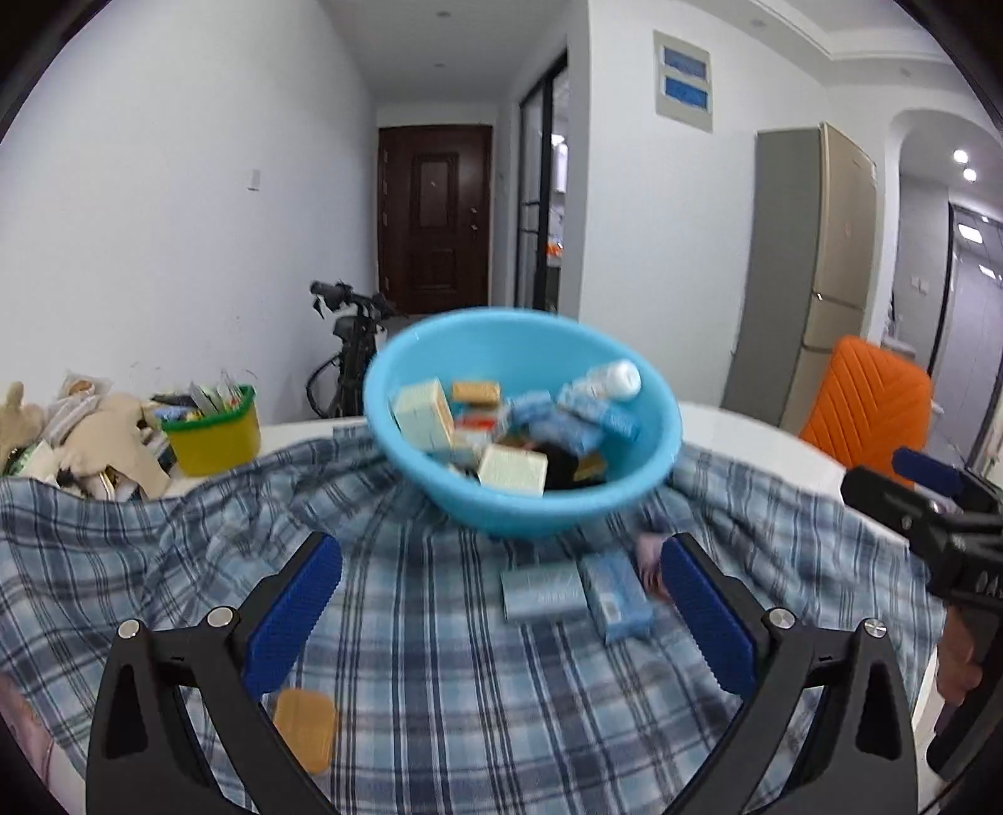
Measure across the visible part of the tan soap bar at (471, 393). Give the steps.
Actual span ≈ 5.1 cm
Endpoints: (452, 393), (500, 393)
Span in pixels = 500 − 452 = 48 px
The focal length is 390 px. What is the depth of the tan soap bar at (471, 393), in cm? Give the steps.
Distance = focal length × actual span / span in pixels = 390 × 5.1 / 48 = 41.4 cm
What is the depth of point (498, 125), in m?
3.058
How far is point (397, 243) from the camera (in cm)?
368.9
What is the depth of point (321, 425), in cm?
54.4
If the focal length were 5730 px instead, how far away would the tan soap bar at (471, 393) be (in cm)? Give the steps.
Distance = focal length × actual span / span in pixels = 5730 × 5.1 / 48 = 608.8 cm
